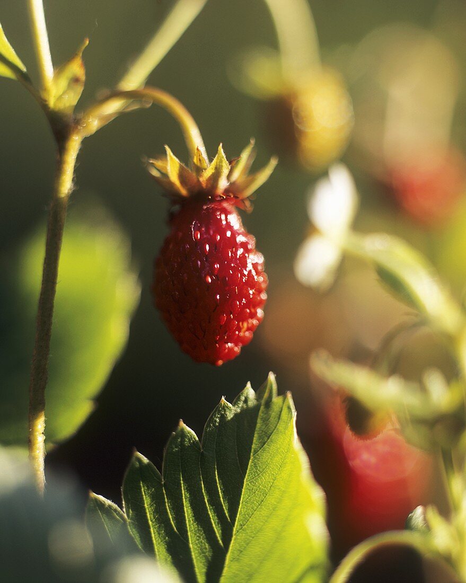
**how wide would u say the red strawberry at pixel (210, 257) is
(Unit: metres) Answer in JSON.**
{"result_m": 0.010}

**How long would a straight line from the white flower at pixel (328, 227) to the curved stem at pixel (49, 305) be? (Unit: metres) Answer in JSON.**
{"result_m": 0.037}

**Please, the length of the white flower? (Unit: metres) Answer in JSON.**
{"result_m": 0.014}

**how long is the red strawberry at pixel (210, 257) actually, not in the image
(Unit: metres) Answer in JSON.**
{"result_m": 0.021}

